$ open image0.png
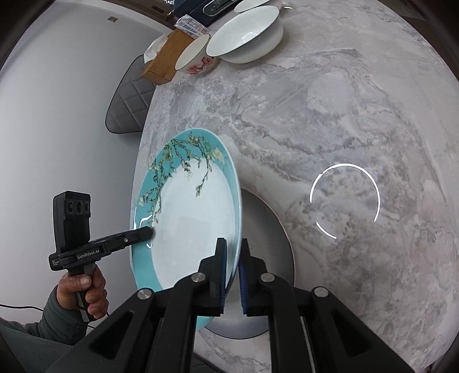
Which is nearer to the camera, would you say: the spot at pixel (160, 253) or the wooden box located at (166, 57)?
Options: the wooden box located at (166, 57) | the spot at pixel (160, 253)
the spot at pixel (160, 253)
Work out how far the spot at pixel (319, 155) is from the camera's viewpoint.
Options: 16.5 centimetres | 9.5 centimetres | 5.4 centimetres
16.5 centimetres
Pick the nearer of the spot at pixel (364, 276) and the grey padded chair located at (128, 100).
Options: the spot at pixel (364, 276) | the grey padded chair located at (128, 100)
the spot at pixel (364, 276)
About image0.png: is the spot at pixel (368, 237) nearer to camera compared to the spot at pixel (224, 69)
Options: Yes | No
Yes
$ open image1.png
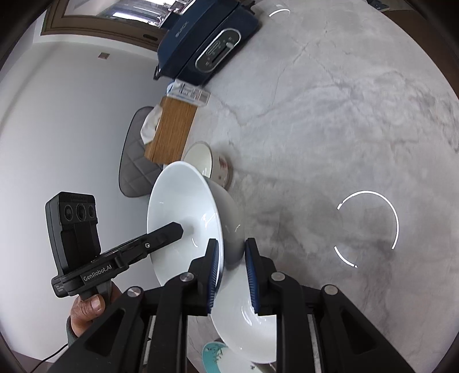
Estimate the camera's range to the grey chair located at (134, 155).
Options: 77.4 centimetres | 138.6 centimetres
77.4 centimetres
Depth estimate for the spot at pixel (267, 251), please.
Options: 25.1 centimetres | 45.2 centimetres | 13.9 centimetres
25.1 centimetres
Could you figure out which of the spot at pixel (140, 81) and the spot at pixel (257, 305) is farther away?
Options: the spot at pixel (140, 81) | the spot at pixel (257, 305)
the spot at pixel (140, 81)
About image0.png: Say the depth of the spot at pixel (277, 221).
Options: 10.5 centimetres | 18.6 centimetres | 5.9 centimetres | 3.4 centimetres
18.6 centimetres
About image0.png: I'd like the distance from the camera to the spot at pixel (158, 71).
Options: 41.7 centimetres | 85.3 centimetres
41.7 centimetres
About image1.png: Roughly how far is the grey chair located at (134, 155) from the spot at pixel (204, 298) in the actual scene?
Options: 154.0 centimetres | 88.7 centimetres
88.7 centimetres
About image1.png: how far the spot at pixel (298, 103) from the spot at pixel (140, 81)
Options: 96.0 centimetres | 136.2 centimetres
136.2 centimetres
